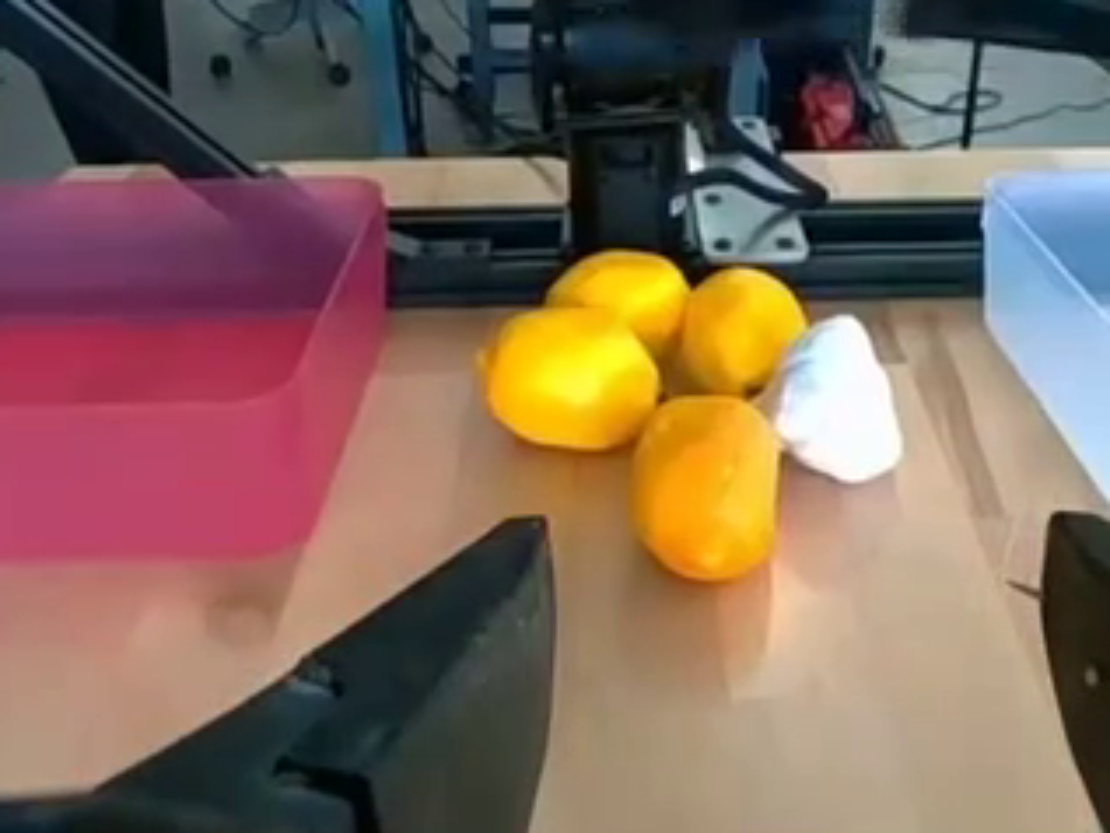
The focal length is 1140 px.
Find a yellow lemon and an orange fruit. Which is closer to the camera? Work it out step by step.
Yellow lemon: pixel (569, 372), depth: about 42.5 cm
Orange fruit: pixel (709, 453), depth: about 37.1 cm
Depths: 37.1 < 42.5
Closer: orange fruit
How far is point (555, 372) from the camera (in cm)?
42.5
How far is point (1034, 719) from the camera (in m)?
0.33
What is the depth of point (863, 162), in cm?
70.9
